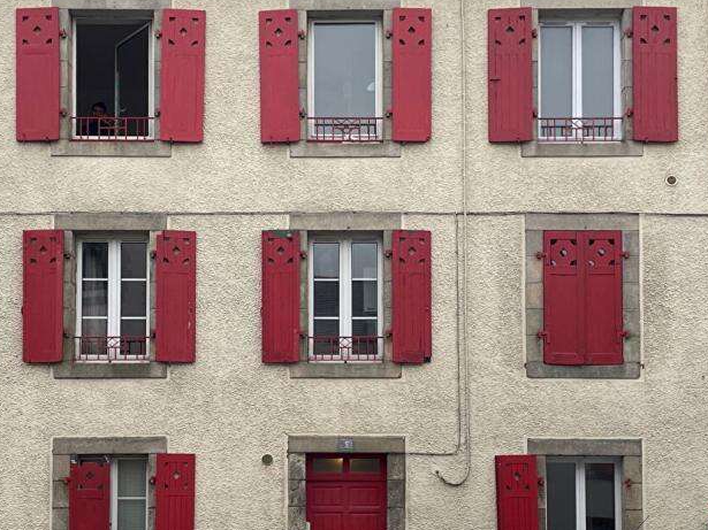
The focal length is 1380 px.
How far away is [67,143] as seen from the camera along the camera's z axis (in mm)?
14665

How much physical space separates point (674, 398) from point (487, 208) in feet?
9.10

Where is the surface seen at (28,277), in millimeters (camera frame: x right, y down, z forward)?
(-3404, 131, 14495)

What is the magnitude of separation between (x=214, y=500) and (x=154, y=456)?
77 cm

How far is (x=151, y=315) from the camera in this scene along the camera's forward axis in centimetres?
1471

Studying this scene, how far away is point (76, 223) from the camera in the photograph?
1459 centimetres

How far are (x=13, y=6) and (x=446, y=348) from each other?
19.4ft

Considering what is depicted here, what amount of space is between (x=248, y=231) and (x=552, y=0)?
4083 mm

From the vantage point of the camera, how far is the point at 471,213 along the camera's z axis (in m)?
14.6

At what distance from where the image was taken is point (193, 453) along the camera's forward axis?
47.7 feet

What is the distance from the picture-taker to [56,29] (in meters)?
14.6

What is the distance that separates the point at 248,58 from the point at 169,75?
854 mm

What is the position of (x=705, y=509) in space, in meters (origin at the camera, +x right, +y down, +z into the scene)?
(3.64, 2.54, 14.45)

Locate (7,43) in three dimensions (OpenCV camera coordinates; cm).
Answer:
(-371, -238, 1474)

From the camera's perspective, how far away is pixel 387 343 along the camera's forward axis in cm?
1463

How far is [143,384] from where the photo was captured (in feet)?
47.8

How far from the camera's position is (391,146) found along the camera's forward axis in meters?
14.7

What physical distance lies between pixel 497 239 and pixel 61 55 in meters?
5.03
